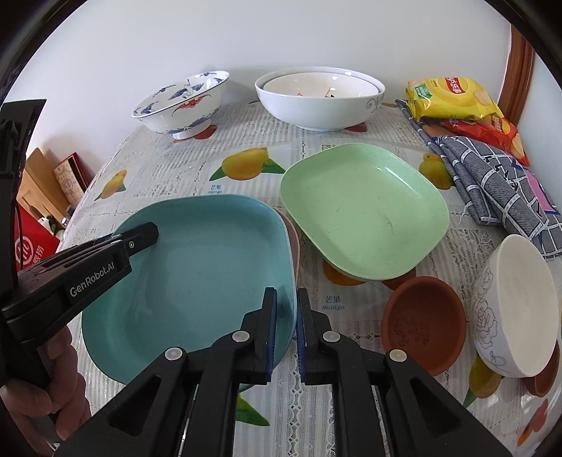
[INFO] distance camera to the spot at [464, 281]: 15.2 centimetres
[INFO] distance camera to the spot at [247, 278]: 15.5 centimetres
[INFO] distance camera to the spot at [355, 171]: 22.9 centimetres
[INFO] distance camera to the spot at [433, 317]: 13.0 centimetres
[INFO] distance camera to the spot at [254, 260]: 15.9 centimetres
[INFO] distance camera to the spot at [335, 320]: 15.2 centimetres
